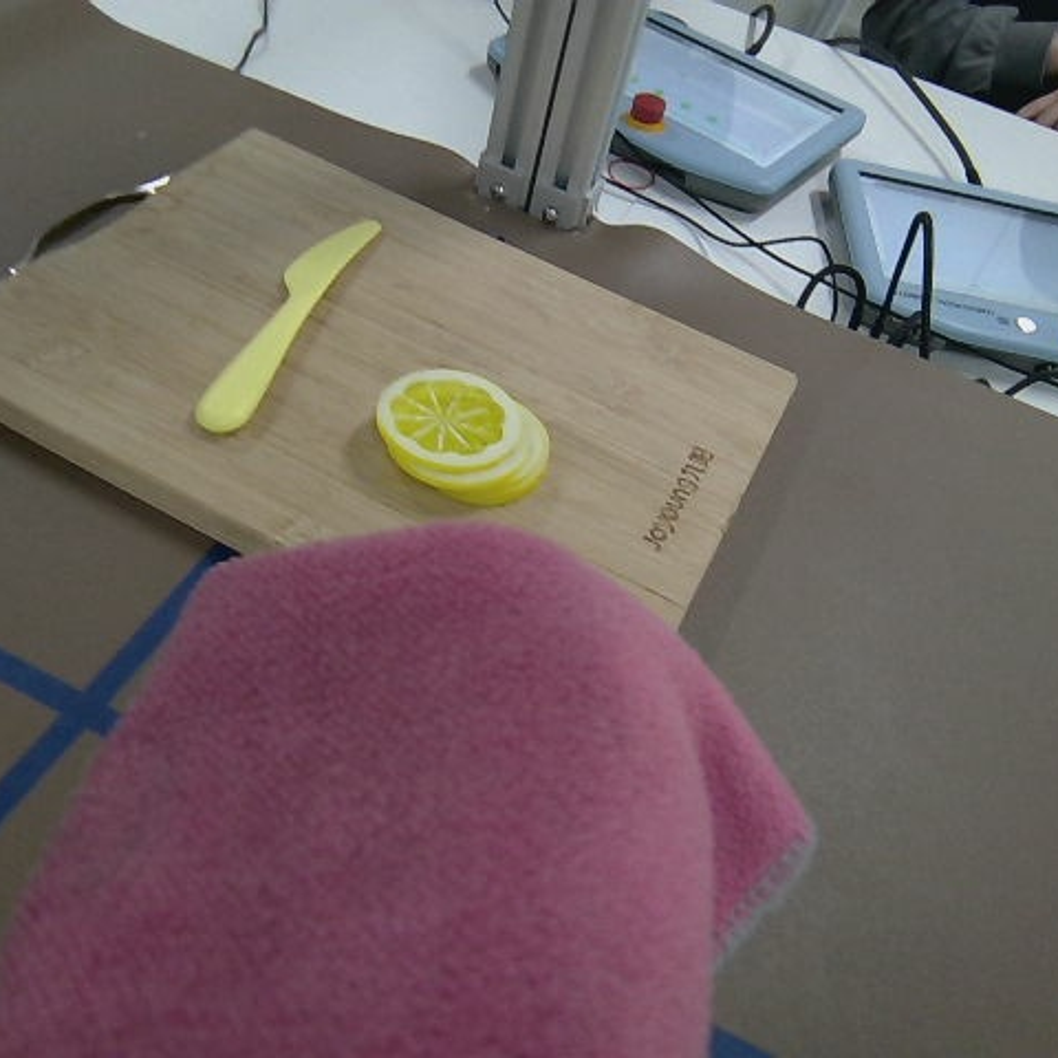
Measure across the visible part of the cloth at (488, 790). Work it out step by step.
True size ≈ 9.6 cm
Edge pixels: (82, 790), (790, 790)
Apparent size = 790 − 82 = 708 px
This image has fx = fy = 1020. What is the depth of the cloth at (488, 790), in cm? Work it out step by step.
Distance = focal length × true size / apparent size = 1020 × 9.6 / 708 = 13.8 cm
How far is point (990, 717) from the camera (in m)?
0.412
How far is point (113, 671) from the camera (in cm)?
35.1
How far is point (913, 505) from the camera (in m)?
0.487
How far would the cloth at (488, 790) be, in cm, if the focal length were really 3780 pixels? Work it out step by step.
Distance = focal length × true size / apparent size = 3780 × 9.6 / 708 = 51.3 cm
